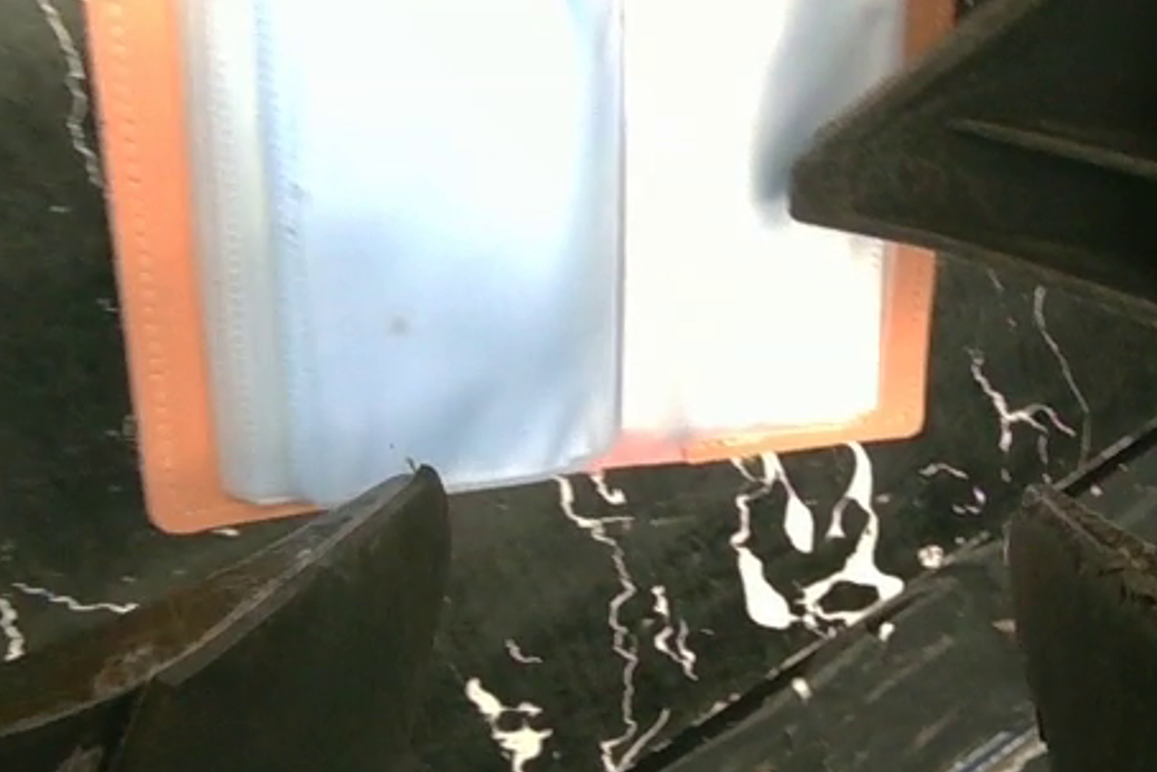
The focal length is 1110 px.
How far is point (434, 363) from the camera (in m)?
0.199
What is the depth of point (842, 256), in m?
0.237
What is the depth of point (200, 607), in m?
0.098
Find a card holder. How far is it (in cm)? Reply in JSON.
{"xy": [444, 304], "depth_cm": 19.6}
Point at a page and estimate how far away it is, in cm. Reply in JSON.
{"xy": [760, 49], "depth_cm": 21.4}
